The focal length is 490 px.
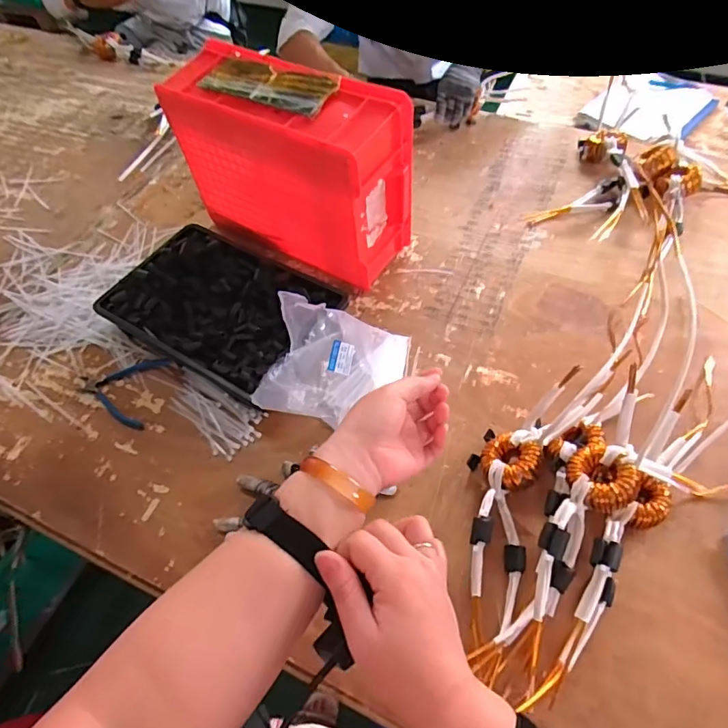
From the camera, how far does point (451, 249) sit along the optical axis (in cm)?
94.4

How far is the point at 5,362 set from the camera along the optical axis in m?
0.836

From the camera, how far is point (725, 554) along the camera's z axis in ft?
2.007

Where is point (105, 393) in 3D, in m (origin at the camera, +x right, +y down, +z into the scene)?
(-0.422, 0.047, 0.795)

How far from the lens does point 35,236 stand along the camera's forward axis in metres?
1.044

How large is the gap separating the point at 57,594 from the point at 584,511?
1.267 m

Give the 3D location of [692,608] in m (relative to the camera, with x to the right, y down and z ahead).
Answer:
(0.395, 0.295, 0.587)

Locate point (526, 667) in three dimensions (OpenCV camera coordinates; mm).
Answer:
(182, 340, 546)

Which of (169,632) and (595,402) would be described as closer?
(169,632)

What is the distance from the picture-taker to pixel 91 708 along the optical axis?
25.0cm

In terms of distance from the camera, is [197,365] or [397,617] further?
[197,365]

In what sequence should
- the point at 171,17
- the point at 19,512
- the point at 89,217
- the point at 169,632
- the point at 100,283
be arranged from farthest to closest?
the point at 171,17, the point at 89,217, the point at 100,283, the point at 19,512, the point at 169,632

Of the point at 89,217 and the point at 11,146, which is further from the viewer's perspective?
the point at 11,146

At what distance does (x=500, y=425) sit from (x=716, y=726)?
1.317ft

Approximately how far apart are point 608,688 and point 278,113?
83.8cm

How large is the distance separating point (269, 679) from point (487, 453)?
439 mm

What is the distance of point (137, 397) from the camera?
2.602 feet

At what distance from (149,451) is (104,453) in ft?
0.215

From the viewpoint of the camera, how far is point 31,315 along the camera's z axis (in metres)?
0.884

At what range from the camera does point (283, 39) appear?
3.749 feet

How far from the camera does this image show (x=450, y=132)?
1158mm

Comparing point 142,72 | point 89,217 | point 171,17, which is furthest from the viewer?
point 171,17

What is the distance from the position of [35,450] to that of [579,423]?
0.806 m
